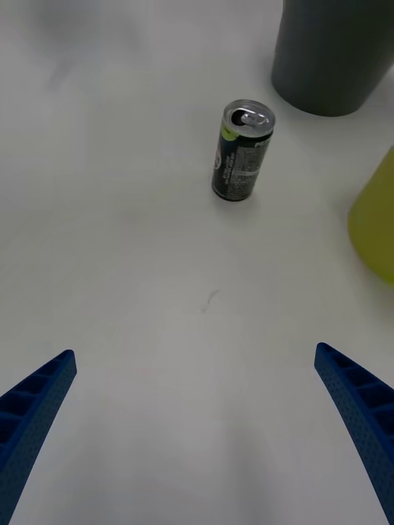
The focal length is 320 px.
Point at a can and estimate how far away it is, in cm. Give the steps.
Position in the image: (242, 151)
Endpoints: (228, 201), (253, 100)
Size in the image = √((253 − 228)² + (201 − 100)²) = 104 px
True size ≈ 11.1 cm
Distance = focal length × true size ÷ size in the image = 320 × 11.1 ÷ 104 = 34.2 cm
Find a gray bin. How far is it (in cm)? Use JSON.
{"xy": [332, 57], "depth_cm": 40.2}
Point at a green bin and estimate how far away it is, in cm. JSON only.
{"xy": [376, 221], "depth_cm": 32.8}
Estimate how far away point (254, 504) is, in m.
0.249
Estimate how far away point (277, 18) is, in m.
0.593
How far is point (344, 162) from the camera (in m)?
0.436
